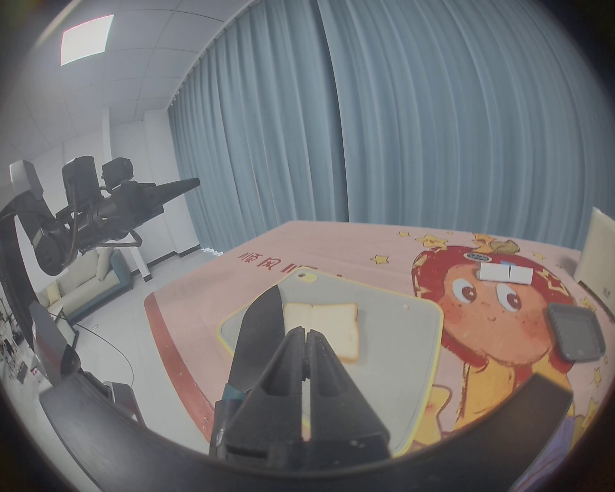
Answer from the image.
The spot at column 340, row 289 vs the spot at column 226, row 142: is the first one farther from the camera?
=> Nope
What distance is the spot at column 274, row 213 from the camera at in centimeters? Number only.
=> 153.6
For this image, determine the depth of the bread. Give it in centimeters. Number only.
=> 18.2
